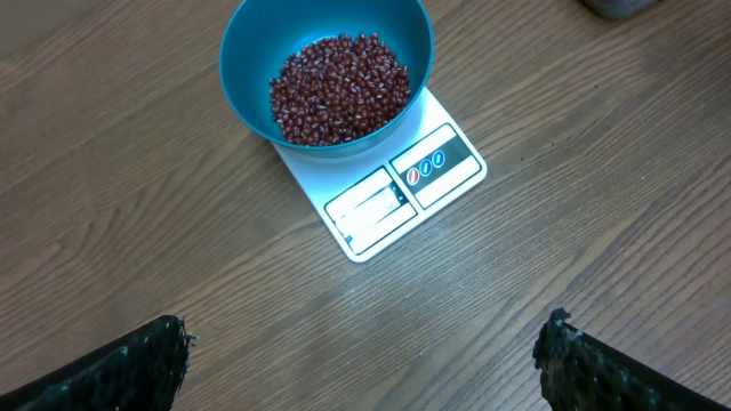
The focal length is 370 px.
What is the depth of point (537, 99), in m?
0.37
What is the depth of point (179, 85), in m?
0.41
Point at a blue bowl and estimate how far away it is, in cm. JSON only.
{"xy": [275, 26], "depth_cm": 33.4}
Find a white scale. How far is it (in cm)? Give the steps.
Position in the image: (377, 190)
Opposite edges: (314, 207), (450, 116)
Size in the image = sqrt((450 - 314)^2 + (207 - 116)^2) = 164 px
Real size ≈ 15.3 cm
Depth = focal length * real size / size in the image = 370 * 15.3 / 164 = 34.5 cm
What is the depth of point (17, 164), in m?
0.41
